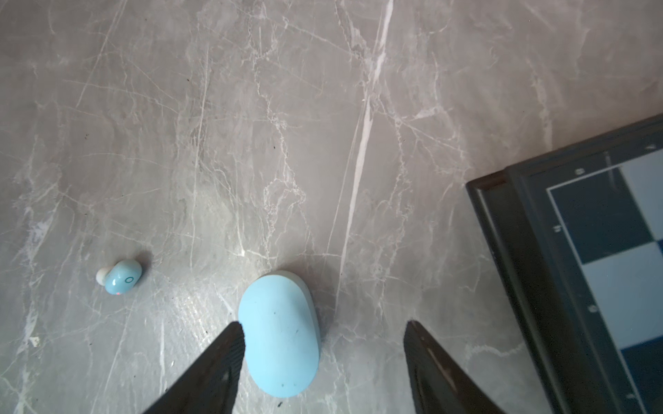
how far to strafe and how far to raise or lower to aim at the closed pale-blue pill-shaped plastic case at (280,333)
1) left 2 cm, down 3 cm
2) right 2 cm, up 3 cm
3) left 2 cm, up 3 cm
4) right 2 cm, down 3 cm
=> 1
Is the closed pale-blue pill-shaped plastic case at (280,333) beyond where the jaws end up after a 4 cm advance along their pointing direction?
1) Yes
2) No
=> 2
